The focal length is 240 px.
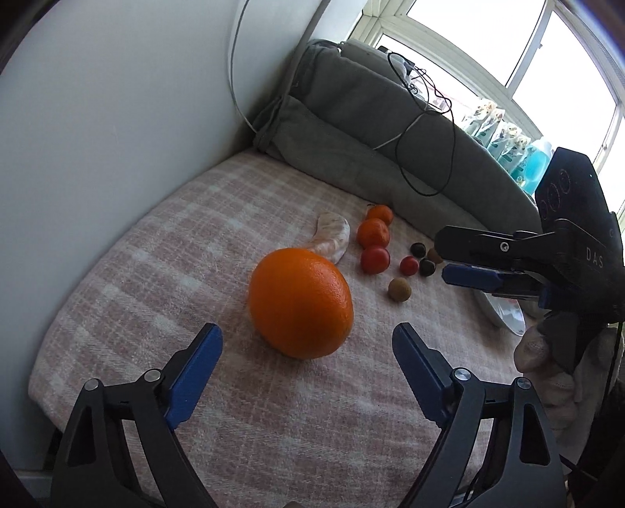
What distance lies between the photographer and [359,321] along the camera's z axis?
20.1 cm

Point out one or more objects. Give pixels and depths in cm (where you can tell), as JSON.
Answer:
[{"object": "windowsill", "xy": [529, 125]}, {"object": "big orange", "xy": [301, 303], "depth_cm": 12.9}]

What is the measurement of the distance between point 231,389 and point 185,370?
66 mm

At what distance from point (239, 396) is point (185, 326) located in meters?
0.06

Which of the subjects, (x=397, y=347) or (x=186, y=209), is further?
(x=186, y=209)

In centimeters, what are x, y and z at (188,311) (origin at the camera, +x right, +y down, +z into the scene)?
(-8.2, 3.5, 14.7)

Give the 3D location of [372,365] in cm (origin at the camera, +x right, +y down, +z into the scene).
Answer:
(5.2, 8.5, 17.6)

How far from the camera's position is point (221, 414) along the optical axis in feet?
0.37

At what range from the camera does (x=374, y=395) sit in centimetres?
15.7

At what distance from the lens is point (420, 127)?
33.2cm

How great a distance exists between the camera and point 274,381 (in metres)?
0.14

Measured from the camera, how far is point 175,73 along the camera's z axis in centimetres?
12.8

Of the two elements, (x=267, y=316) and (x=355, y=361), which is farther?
(x=355, y=361)

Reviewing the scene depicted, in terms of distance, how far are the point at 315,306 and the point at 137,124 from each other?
18.5 cm

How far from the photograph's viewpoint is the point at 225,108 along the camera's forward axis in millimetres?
239

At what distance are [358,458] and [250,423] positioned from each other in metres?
0.08

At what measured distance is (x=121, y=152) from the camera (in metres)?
0.13

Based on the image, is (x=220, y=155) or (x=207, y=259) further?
(x=220, y=155)
